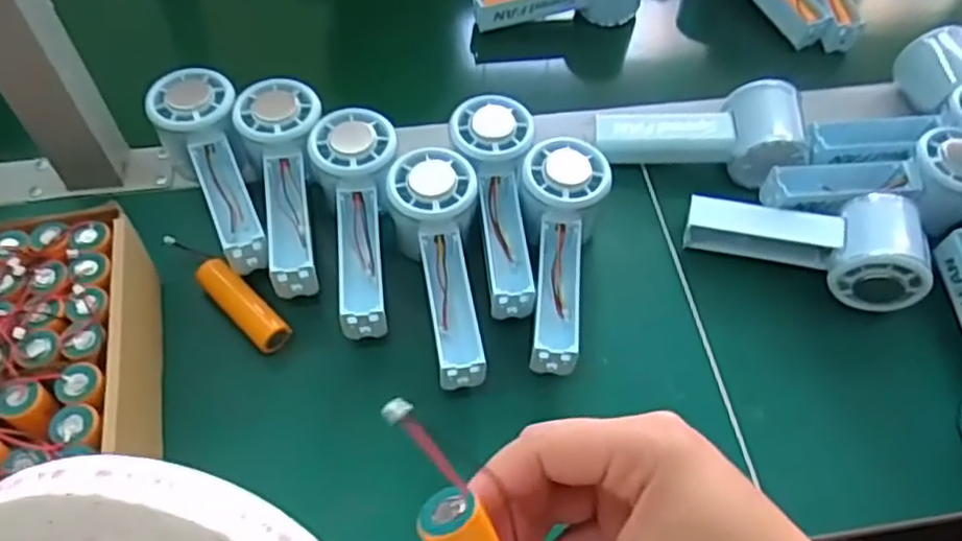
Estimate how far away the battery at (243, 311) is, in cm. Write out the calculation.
Endpoints: (200, 264), (282, 346)
True size ≈ 7.4 cm
Size in pixels = √((282 - 200)² + (346 - 264)²) = 116 px
Focal length ≈ 710 px
Distance from the camera = focal length · true size / size in pixels = 710 · 7.4 / 116 = 45.3 cm
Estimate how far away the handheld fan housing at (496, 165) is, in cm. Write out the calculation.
Endpoints: (492, 94), (493, 319)
True size ≈ 14.9 cm
Size in pixels = √((493 - 492)² + (319 - 94)²) = 225 px
Distance from the camera = focal length · true size / size in pixels = 710 · 14.9 / 225 = 47.0 cm
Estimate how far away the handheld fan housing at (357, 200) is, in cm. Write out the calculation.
Endpoints: (351, 107), (351, 340)
True size ≈ 15.2 cm
Size in pixels = 340 - 107 = 233 px
Distance from the camera = focal length · true size / size in pixels = 710 · 15.2 / 233 = 46.3 cm
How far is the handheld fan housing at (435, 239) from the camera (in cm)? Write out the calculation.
Endpoints: (433, 147), (445, 391)
True size ≈ 15.4 cm
Size in pixels = √((445 - 433)² + (391 - 147)²) = 244 px
Distance from the camera = focal length · true size / size in pixels = 710 · 15.4 / 244 = 44.8 cm
